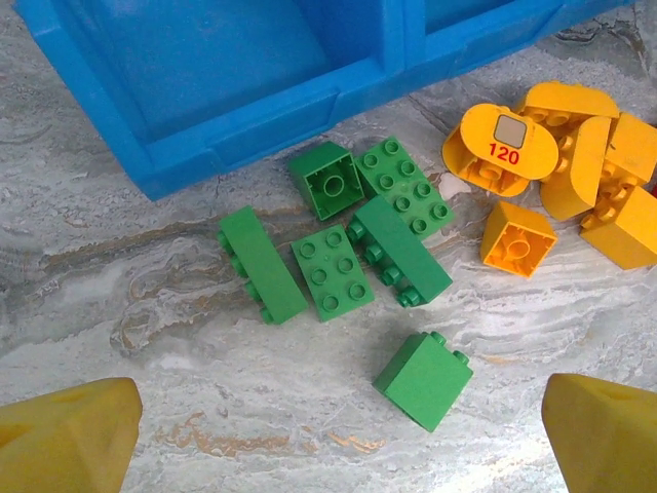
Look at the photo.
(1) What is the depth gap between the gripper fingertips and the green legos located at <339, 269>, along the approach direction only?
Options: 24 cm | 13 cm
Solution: 13 cm
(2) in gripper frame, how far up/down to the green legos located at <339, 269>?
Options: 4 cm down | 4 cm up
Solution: 4 cm down
